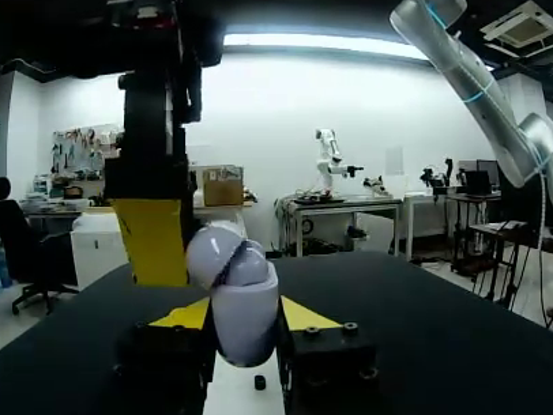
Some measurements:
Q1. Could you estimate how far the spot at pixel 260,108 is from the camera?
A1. 3.05 m

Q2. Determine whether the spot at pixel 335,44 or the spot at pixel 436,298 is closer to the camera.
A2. the spot at pixel 436,298

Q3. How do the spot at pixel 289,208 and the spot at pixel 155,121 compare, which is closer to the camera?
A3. the spot at pixel 155,121

